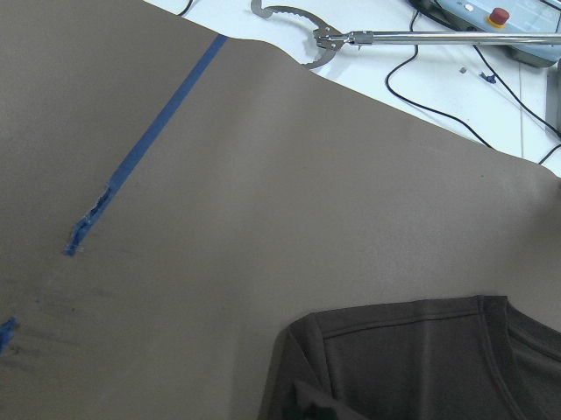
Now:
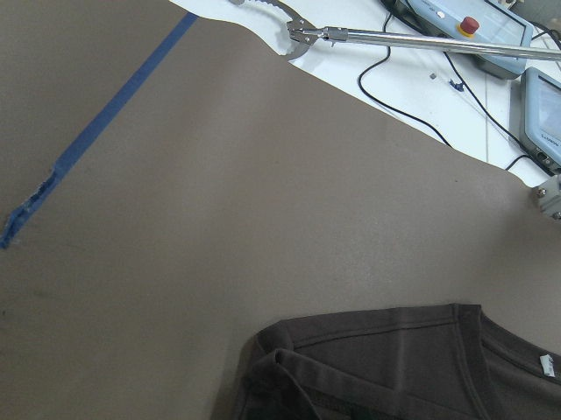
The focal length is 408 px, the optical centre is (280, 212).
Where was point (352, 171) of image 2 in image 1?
[377, 172]
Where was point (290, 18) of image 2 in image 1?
[316, 26]
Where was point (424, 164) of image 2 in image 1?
[449, 161]
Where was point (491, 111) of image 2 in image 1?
[526, 101]
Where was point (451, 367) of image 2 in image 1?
[477, 355]
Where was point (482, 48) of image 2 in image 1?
[513, 38]
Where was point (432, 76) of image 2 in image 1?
[462, 70]
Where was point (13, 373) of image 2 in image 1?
[83, 360]
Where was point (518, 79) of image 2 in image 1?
[555, 66]
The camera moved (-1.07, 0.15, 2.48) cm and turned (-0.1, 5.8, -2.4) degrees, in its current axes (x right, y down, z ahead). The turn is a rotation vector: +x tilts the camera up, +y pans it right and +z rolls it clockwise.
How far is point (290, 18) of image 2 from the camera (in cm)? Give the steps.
In image 1: (316, 26)
Lens distortion: small
Corrected for the turn = (316, 26) rotated by (0.1, -5.8, 2.4) degrees = (282, 27)
Disparity in y = 27 - 18 = 9 px, too small to triangulate
Depth ~ 58.9 cm
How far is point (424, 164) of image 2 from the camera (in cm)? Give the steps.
In image 1: (449, 161)
Lens distortion: small
Corrected for the turn = (449, 161) rotated by (0.1, -5.8, 2.4) degrees = (404, 168)
Disparity in x = 404 - 424 = -20 px
Pixels from centre = 404 - 280 = 124 px
Depth = (focal length * move right - pixels from centre * move ahead) / disparity = (408 * (-1.07) - 124 * 2.48) / (-20) = (-436.56 - 307.52) / (-20) = -744.08 / (-20) = 37.2 cm
